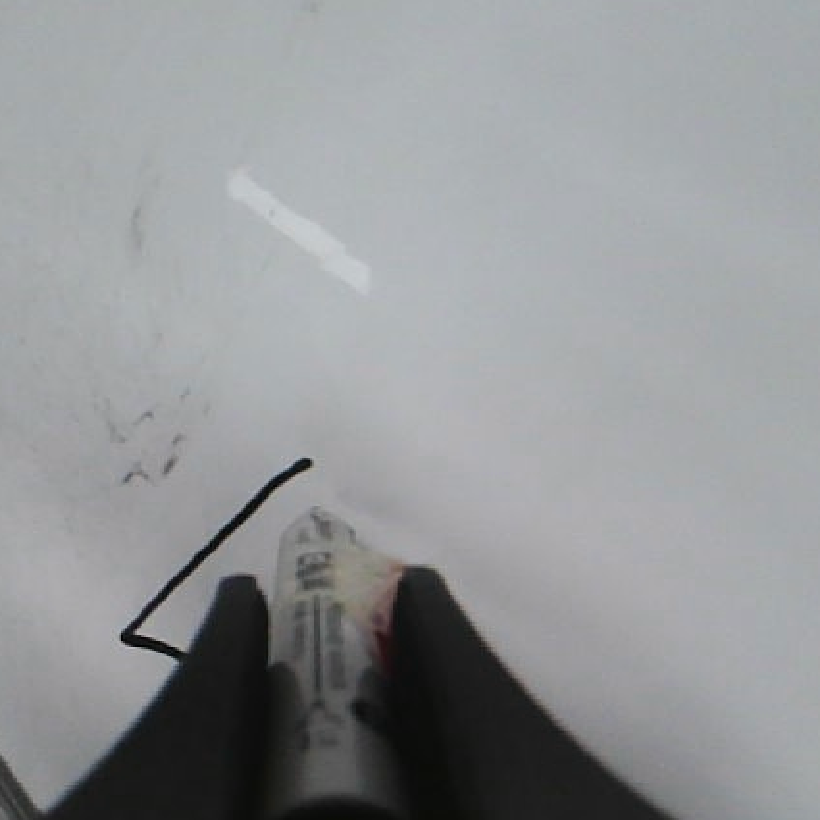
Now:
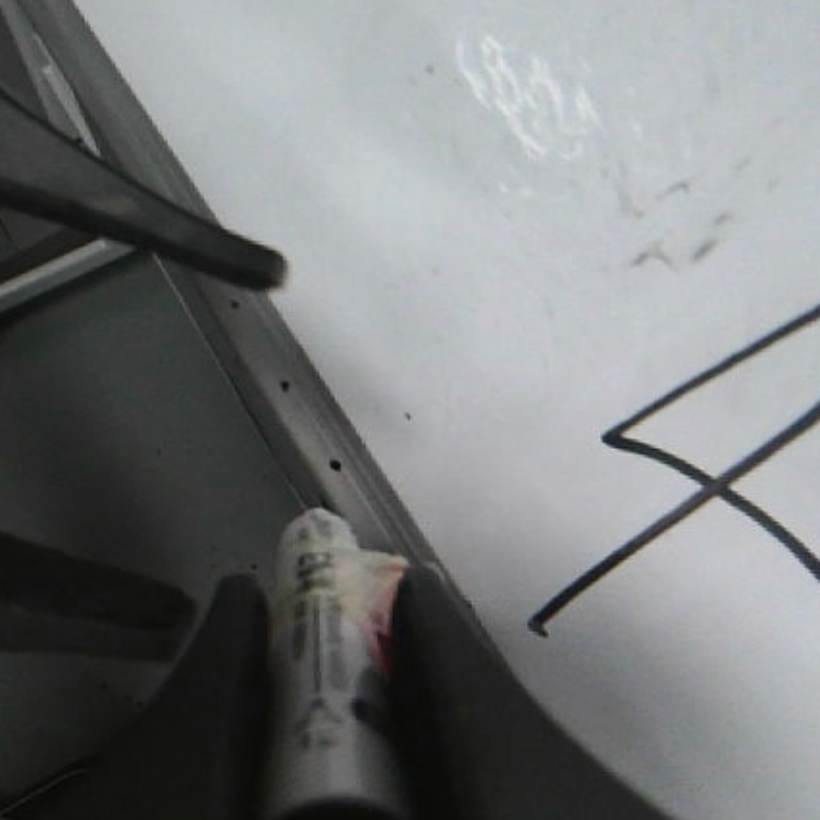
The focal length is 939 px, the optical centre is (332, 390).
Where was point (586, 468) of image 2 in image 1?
[112, 668]
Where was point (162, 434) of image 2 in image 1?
out of view
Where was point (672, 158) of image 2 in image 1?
[139, 393]
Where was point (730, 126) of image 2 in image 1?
[172, 365]
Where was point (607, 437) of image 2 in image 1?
[124, 637]
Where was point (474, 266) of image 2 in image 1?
[12, 494]
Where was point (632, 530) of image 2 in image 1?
hidden
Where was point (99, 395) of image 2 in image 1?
out of view
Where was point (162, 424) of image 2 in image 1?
out of view
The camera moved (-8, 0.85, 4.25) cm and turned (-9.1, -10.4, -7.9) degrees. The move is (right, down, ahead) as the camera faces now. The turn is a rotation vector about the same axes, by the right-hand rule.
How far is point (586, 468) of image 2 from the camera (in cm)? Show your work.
In image 1: (112, 668)
Lens distortion: small
Corrected for the turn = (112, 668) rotated by (9.1, 10.4, 7.9) degrees = (266, 487)
Parallax in x = 266 - 586 = -320 px
Pixels from centre = 266 - 332 = -66 px
Depth = (focal length · move right - pixels from centre · move ahead) / parallax = (939 · (-8) - (-66) · 4.25) / (-320) = (-7512 - (-280.5)) / (-320) = -7231.5 / (-320) = 22.6 cm
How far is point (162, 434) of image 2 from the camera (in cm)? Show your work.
In image 1: out of view, so can't triangulate
Depth ≈ 118.9 cm
